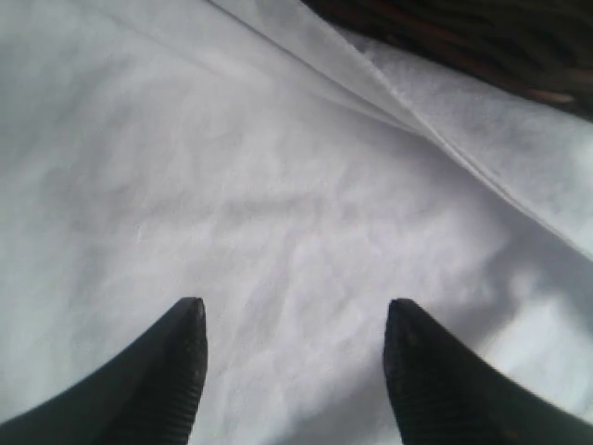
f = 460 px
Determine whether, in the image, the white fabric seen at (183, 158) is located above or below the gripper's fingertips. The white fabric seen at (183, 158) appears above the gripper's fingertips in the image.
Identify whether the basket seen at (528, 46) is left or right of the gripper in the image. Right for the basket seen at (528, 46).
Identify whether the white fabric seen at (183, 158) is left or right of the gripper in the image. Left for the white fabric seen at (183, 158).
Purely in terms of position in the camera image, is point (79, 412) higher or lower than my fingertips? In the camera image, point (79, 412) appears lower than the fingertips.
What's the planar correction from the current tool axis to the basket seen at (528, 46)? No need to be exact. Move 7 centimeters to the right and 7 centimeters up.
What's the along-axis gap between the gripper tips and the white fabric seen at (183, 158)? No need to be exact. The white fabric seen at (183, 158): 7 centimeters.
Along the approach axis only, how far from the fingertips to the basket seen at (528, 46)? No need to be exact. I'd say 4 centimeters.
